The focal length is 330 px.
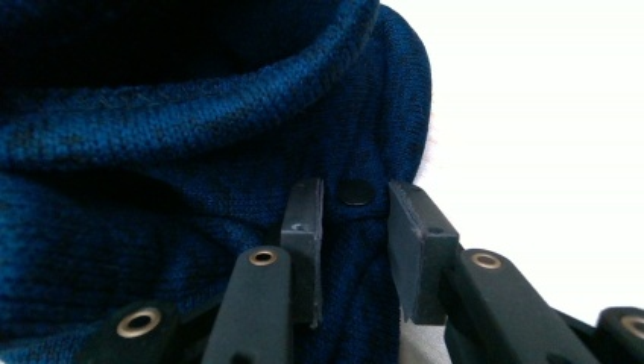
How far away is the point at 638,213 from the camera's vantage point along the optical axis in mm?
116

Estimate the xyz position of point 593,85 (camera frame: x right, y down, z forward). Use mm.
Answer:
(116, -41, 139)

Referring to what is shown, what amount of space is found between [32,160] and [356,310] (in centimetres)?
8.4

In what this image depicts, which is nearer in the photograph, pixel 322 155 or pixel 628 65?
pixel 322 155

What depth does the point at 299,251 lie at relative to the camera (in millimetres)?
74

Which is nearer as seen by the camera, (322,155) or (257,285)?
(257,285)

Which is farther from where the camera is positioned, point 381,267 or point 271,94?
point 381,267

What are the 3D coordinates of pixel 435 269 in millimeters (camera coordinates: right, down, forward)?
(25, 20, 74)

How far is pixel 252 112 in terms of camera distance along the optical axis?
75 mm

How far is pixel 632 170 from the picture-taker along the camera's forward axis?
12.2 centimetres

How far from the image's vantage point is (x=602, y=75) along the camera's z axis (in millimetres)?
141

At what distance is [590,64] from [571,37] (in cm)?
1.7

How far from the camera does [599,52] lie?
145 mm

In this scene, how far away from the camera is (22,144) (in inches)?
2.69

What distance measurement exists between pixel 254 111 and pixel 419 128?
2.80 inches

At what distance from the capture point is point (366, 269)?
9.6cm

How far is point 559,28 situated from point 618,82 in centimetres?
3.7
